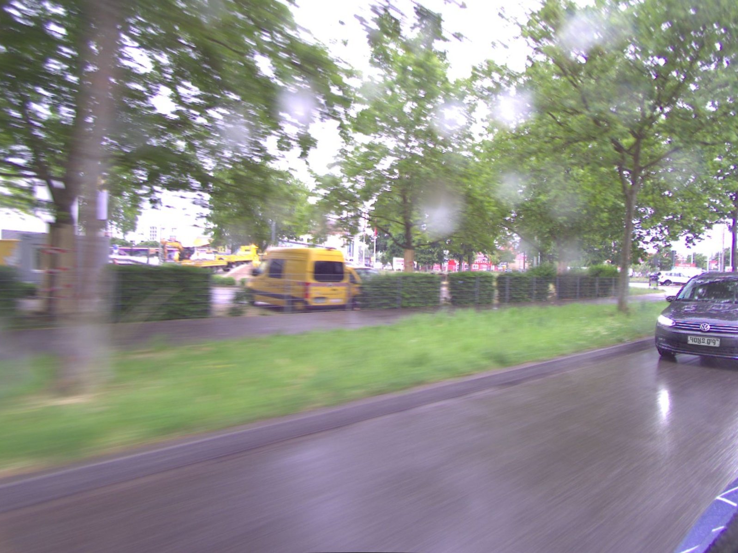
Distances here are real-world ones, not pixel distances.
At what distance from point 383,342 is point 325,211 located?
1413cm

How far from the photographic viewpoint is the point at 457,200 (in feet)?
71.5

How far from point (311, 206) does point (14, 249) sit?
15.1 meters

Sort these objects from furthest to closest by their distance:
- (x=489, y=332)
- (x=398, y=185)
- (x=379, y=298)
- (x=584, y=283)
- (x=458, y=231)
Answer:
1. (x=584, y=283)
2. (x=458, y=231)
3. (x=398, y=185)
4. (x=379, y=298)
5. (x=489, y=332)

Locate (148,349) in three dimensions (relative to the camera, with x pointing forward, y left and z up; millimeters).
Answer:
(8104, 3912, -1245)

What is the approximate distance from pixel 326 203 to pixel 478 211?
6972 millimetres

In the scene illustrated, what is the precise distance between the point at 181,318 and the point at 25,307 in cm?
814

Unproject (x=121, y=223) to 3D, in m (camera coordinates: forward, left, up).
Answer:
(67.53, 36.74, 7.64)

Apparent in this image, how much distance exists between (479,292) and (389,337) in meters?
12.8

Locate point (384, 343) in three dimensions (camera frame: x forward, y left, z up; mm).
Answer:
(8574, -299, -1200)

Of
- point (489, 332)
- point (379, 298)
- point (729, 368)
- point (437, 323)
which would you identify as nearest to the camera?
point (729, 368)

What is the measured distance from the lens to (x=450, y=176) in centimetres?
1805

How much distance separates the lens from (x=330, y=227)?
22.4 metres

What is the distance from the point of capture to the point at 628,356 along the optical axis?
8.76 meters

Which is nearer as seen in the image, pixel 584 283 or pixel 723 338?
pixel 723 338

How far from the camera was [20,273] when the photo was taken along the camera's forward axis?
2155cm

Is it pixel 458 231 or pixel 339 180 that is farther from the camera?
pixel 458 231

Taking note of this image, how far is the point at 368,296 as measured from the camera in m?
17.3

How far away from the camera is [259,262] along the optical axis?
1982 cm

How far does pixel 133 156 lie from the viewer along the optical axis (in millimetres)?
11921

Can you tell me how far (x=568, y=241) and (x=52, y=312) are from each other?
29.7 m

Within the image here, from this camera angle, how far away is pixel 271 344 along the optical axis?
28.0 feet

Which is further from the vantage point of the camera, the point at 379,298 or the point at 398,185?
the point at 398,185
